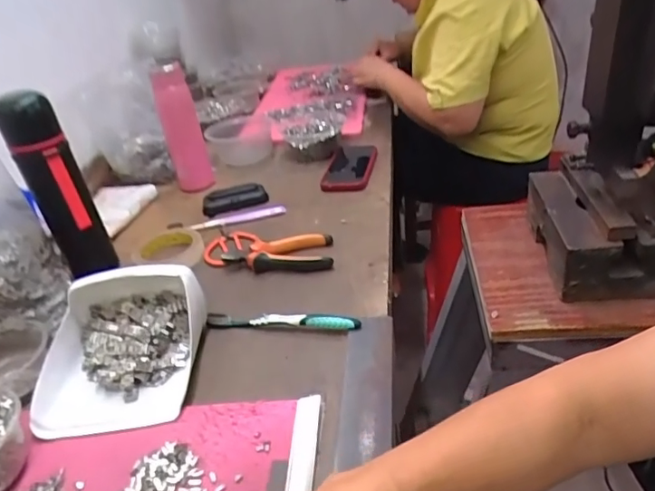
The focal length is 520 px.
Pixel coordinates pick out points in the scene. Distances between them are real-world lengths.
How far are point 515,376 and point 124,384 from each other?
459 mm

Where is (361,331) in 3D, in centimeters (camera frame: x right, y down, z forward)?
(3.9, 9.5, 57.9)

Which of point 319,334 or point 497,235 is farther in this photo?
point 497,235

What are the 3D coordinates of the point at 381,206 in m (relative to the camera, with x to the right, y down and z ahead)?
(0.087, -0.061, 0.832)

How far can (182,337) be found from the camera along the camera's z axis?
58.6cm

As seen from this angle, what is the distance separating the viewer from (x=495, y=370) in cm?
64.3

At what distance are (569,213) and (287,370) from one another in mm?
403

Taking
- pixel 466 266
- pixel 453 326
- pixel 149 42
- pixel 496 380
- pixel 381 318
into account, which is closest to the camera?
pixel 381 318

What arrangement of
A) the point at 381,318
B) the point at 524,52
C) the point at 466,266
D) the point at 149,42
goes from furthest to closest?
1. the point at 149,42
2. the point at 524,52
3. the point at 466,266
4. the point at 381,318

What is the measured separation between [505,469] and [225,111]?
110.9 cm

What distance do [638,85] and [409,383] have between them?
1075mm

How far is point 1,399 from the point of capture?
493 millimetres

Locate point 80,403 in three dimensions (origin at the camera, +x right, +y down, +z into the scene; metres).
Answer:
(-0.253, 0.162, 0.553)

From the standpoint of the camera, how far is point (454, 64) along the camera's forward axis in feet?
3.520

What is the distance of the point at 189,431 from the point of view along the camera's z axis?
0.495m

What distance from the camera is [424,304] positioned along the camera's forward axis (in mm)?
1643

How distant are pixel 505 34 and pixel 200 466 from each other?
0.969m

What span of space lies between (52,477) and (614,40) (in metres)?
0.684

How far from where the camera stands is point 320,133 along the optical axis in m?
1.028

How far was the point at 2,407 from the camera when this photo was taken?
48.4 centimetres

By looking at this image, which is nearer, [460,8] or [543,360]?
[543,360]

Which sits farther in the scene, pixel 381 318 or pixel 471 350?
pixel 471 350

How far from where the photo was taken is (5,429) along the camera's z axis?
1.509ft
